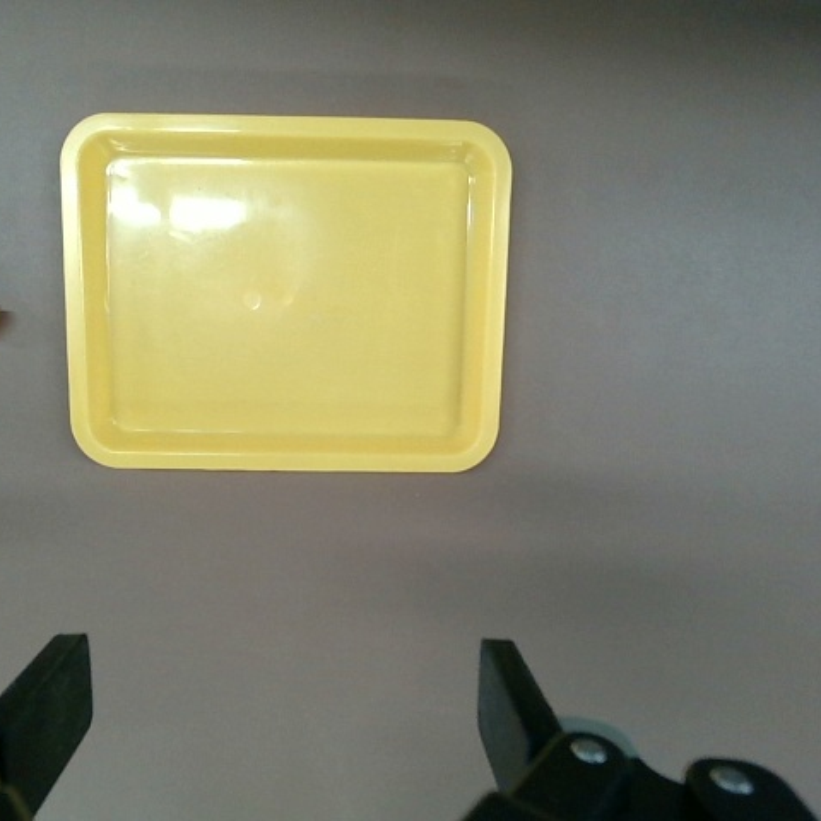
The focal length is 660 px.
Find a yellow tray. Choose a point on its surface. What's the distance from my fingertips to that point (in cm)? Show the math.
Where the fingertips would meet: at (290, 654), depth ≈ 16.4 cm
Yellow tray: at (289, 291), depth ≈ 52.8 cm
Ahead = object depth - fingertip depth = 52.8 - 16.4 = 36.4 cm
Right of the fingertips ≈ -2.5 cm
Down from the fingertips ≈ -15.6 cm
Straight-line distance = √(ahead² + right² + down²) = √(36.4² + (-2.5)² + (-15.6)²) = 39.7 cm
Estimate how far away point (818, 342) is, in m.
0.538
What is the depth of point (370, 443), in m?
0.544
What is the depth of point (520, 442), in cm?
54.7
